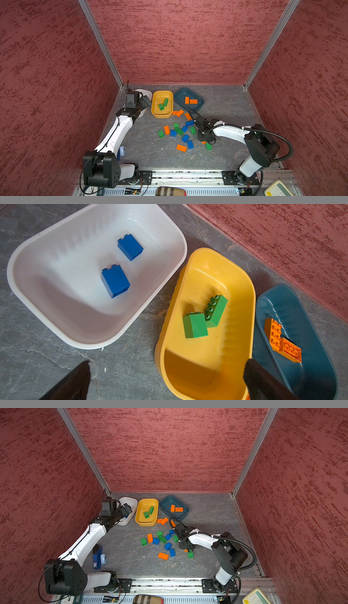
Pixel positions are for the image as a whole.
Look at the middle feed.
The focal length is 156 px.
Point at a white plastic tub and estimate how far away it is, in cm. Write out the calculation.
Pixel: (55, 286)
Opposite edges: (40, 320), (156, 204)
Size in pixels = sqrt((156 - 40)^2 + (320 - 204)^2) = 164 px
Real size ≈ 24.5 cm
Depth = focal length * real size / size in pixels = 156 * 24.5 / 164 = 23.3 cm
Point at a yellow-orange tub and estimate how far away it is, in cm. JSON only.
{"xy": [186, 370], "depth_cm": 28.5}
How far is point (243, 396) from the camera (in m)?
0.24
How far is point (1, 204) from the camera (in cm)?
29.9
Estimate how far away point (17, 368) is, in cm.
20.5
